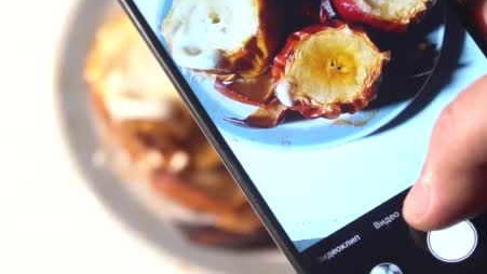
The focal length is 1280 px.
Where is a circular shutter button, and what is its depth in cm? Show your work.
Position in the image: (454, 243)
Endpoints: (429, 249), (477, 235)
Span in pixels = sqrt((477 - 429)^2 + (249 - 235)^2) = 50 px
Physical span: about 1.4 cm
Distance from the camera = focal length * physical span / span in pixels = 1280 * 1.4 / 50 = 35.8 cm
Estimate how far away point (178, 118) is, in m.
0.39
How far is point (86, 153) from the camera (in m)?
0.39
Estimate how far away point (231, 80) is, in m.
0.35
